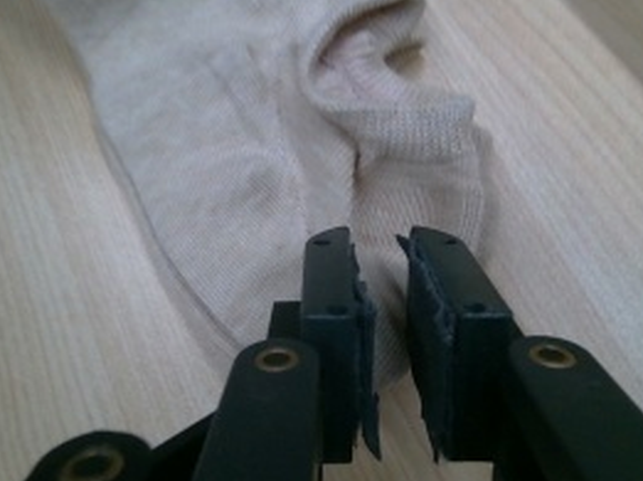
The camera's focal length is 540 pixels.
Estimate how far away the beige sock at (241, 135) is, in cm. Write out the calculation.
Physical size ≈ 6.6 cm
Endpoints: (136, 190), (386, 60)
Apparent size = √((386 - 136)² + (190 - 60)²) = 282 px
Depth = focal length × physical size / apparent size = 540 × 6.6 / 282 = 12.6 cm
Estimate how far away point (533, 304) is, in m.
0.118
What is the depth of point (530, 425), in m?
0.056
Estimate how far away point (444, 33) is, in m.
0.141
